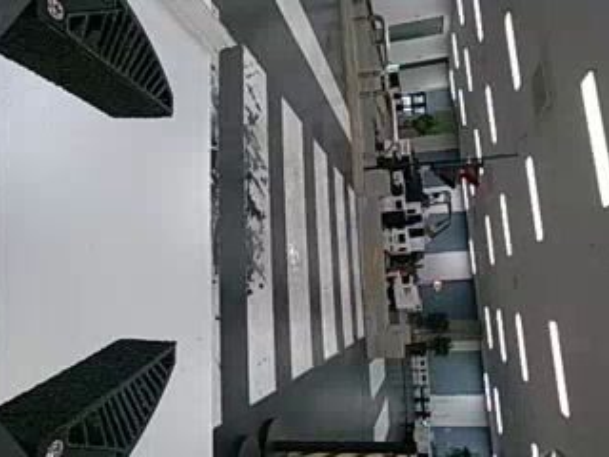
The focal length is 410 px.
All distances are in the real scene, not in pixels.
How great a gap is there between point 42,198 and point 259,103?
273.6 cm

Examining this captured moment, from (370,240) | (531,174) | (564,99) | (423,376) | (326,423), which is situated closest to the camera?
(326,423)

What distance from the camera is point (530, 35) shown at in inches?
214.87

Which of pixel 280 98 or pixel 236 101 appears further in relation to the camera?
pixel 280 98

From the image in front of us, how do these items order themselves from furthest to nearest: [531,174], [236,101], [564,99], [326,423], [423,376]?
[423,376] > [531,174] > [564,99] > [326,423] > [236,101]

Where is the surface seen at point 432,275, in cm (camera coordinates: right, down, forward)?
(440.0, 159.8, 1391.9)

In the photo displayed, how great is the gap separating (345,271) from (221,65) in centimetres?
339.9

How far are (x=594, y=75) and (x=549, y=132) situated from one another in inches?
58.92

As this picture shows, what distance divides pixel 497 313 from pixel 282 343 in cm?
876.3

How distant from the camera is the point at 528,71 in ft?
18.768

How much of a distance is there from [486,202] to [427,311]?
4919mm

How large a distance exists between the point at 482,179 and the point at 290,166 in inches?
331.13

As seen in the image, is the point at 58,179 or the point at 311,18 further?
the point at 311,18

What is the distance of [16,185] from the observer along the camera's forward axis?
0.330 m

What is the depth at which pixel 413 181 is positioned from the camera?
997.9 centimetres

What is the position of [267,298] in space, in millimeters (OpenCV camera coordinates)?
(-241, 459, 2749)

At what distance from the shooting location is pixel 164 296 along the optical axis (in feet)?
1.603

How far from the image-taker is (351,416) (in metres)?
4.859

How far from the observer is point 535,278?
20.718ft

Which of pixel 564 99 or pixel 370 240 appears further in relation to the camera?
pixel 370 240

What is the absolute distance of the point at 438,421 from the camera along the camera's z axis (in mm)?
12999

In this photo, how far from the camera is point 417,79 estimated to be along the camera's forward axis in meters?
13.410

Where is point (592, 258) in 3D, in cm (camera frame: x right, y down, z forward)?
(294.1, 30.2, 402.8)
